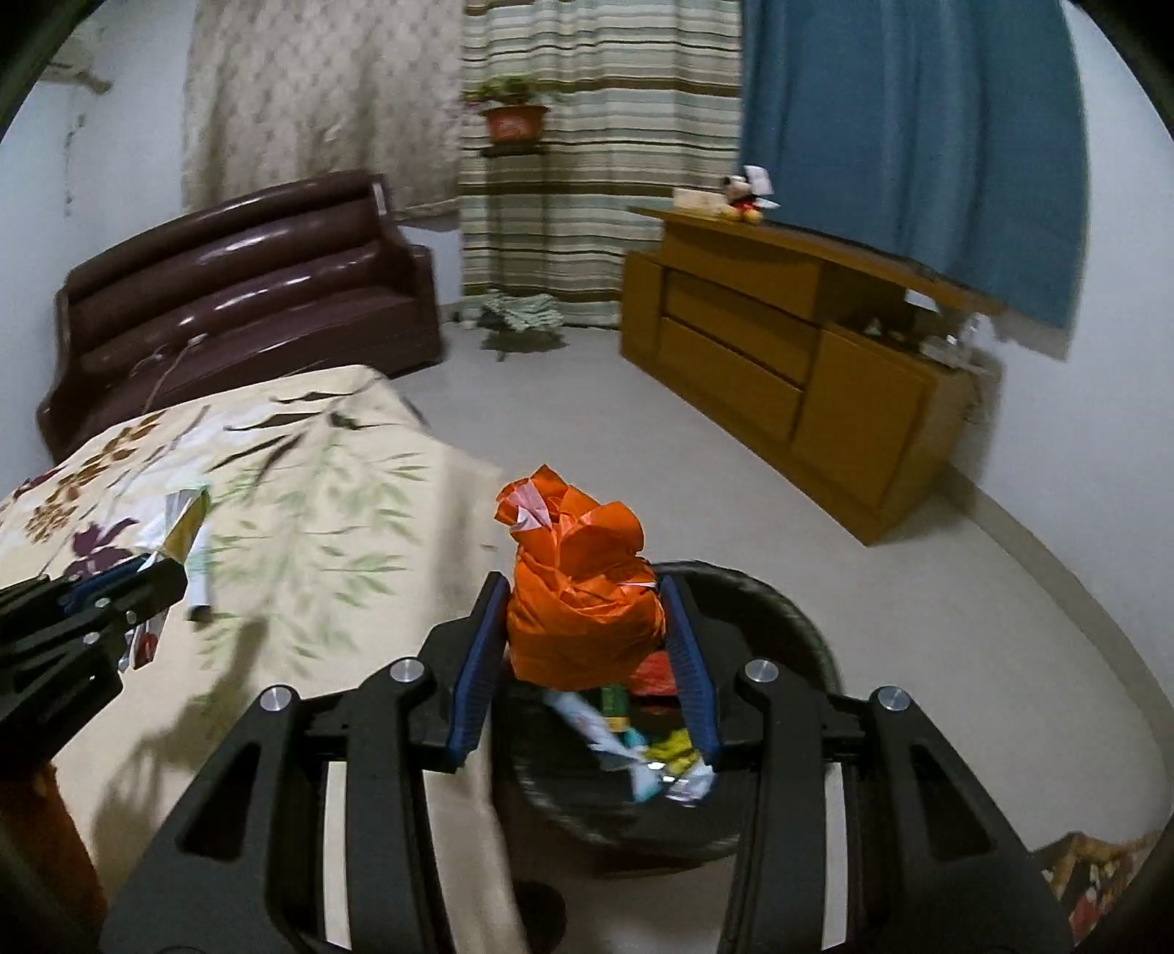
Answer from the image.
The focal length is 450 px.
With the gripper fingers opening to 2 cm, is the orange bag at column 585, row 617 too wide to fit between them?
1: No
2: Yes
2: Yes
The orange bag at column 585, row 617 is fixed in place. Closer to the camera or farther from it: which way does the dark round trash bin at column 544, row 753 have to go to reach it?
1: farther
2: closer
2: closer
